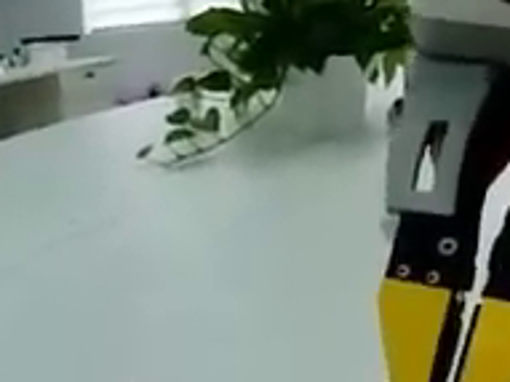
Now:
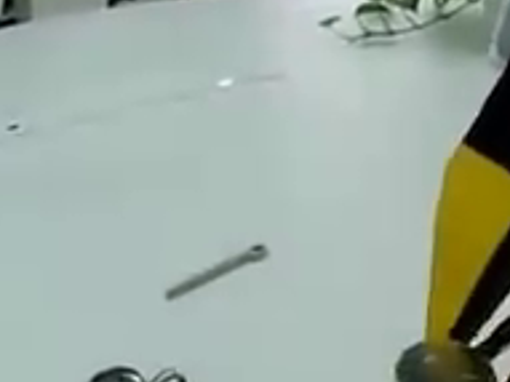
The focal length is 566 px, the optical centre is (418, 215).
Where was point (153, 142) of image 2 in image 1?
[23, 308]
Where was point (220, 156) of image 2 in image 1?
[80, 312]
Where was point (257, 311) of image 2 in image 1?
out of view
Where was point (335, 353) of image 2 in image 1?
out of view
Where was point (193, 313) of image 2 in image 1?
out of view
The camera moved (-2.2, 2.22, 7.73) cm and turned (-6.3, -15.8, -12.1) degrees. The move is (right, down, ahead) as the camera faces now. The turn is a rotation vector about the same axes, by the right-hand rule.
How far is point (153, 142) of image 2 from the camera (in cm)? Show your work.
Same point in image 1: (23, 308)
Lens distortion: too large to triangulate
Depth by eye ≈ 34.2 cm
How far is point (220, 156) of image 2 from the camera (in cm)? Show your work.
Same point in image 1: (80, 312)
Lens distortion: too large to triangulate
Depth by eye ≈ 33.0 cm
